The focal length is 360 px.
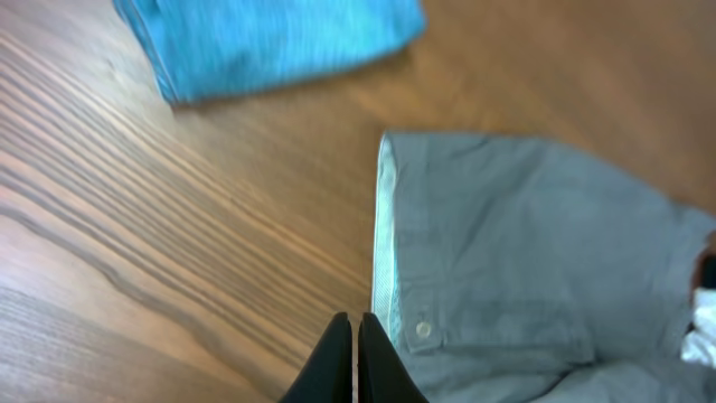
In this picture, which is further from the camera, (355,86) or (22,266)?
(355,86)

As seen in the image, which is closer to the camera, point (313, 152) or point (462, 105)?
point (313, 152)

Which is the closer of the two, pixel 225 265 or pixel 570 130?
pixel 225 265

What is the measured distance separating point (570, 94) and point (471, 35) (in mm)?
150

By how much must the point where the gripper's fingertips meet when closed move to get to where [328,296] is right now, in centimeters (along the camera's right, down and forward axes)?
(-2.7, 5.2, 23.8)

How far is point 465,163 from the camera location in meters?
0.378

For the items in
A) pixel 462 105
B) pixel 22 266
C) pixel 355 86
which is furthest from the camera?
pixel 462 105

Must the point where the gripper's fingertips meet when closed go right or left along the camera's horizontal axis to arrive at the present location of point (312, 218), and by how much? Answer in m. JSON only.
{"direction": "left", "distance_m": 0.040}

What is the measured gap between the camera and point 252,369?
0.311m

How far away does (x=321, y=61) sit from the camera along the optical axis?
297 millimetres

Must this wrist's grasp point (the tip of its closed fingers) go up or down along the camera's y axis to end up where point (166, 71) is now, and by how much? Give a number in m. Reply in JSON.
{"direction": "up", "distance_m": 0.127}

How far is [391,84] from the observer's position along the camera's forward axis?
35.5 cm

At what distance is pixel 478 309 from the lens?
1.247ft

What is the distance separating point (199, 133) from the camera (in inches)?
11.70

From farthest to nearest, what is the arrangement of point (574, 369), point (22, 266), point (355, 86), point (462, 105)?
1. point (574, 369)
2. point (462, 105)
3. point (355, 86)
4. point (22, 266)

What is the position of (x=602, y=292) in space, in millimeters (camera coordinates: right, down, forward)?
(304, 112, 448)

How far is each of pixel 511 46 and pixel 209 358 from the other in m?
0.438

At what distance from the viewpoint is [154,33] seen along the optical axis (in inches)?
9.60

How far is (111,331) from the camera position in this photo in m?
0.276

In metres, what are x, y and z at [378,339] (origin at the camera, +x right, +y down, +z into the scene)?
(0.004, 0.029, 0.076)

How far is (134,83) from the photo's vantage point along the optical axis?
0.281 meters

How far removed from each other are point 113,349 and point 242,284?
0.105 m

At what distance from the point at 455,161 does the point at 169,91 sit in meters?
0.266

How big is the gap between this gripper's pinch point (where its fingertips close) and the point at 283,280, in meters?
0.237

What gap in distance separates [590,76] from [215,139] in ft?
1.452

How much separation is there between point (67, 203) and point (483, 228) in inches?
14.59

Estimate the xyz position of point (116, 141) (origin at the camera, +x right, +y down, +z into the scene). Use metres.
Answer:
(-0.186, -0.047, 0.277)
